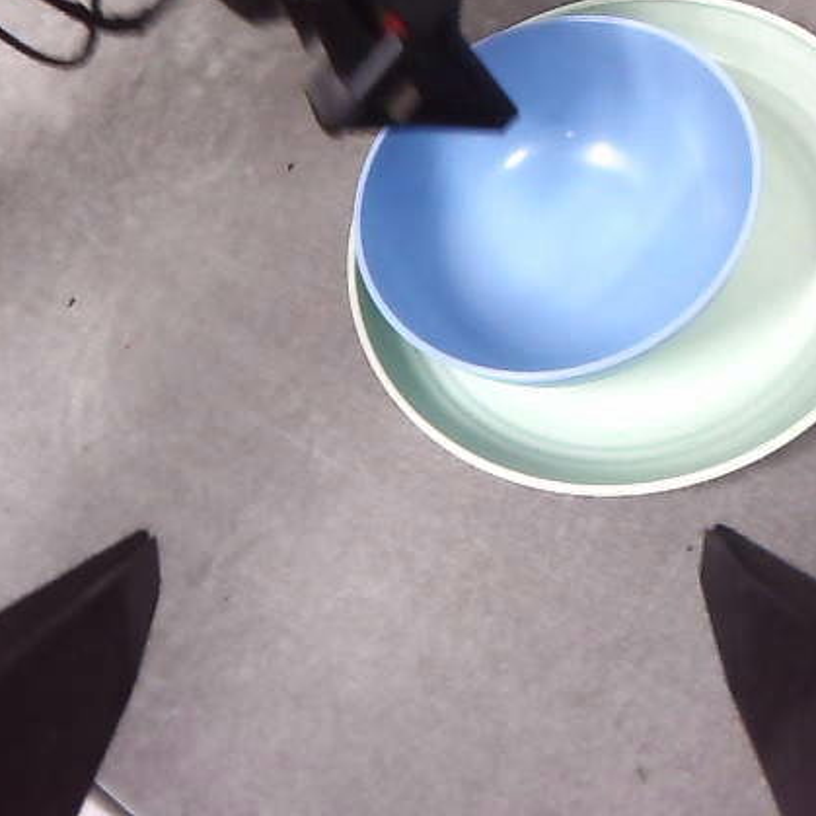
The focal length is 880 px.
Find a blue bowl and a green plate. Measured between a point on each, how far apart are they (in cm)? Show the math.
Blue bowl: at (538, 250), depth ≈ 35.0 cm
Green plate: at (797, 324), depth ≈ 30.4 cm
Gap in the image plane ≈ 8.9 cm
Depth gap = 35.0 − 30.4 = 4.6 cm
Distance = √(gap in the image plane² + depth gap²) = √(8.9² + 4.6²) = 10.0 cm
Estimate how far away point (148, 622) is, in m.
0.119
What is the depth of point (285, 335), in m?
0.371
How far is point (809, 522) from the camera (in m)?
0.287
